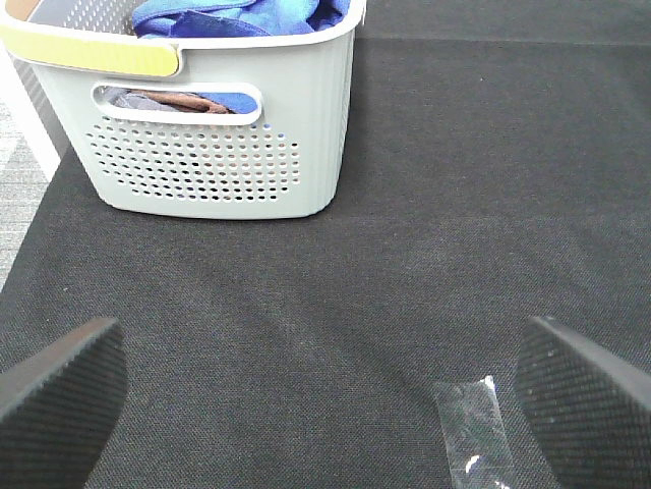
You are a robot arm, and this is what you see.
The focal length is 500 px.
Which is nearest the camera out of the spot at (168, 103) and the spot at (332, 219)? spot at (168, 103)
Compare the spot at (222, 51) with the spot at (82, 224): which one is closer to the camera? spot at (222, 51)
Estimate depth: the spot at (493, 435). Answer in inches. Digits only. 14
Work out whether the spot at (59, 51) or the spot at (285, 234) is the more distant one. spot at (285, 234)
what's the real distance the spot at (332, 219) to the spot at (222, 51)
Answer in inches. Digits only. 8
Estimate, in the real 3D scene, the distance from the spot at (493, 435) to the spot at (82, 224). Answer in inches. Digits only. 15
